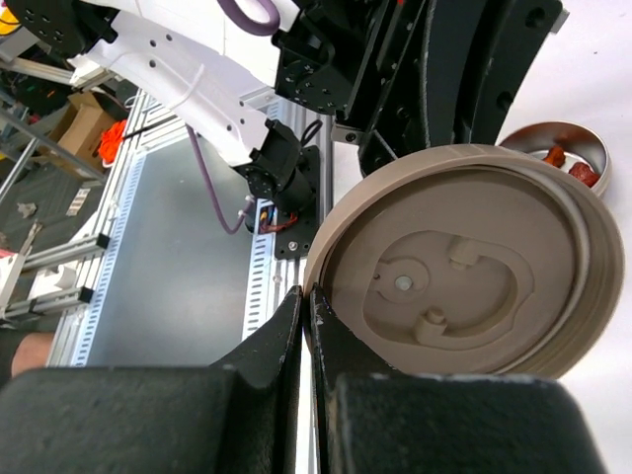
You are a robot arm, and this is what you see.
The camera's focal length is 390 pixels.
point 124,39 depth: 35.8 centimetres.
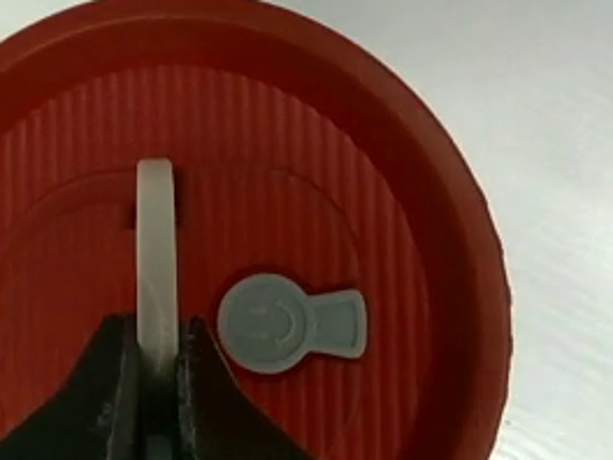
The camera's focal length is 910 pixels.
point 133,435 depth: 9.2 centimetres.
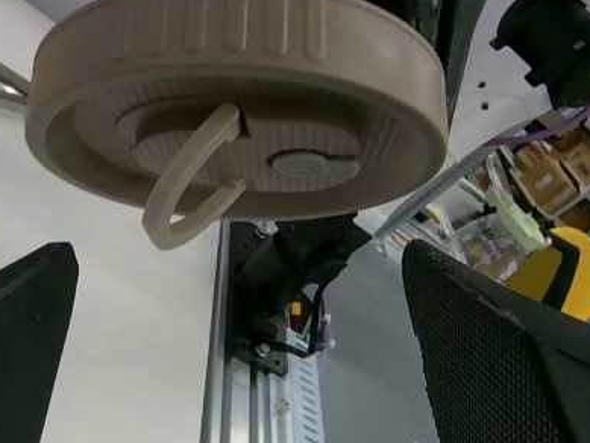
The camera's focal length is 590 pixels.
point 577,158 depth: 451.2 centimetres.
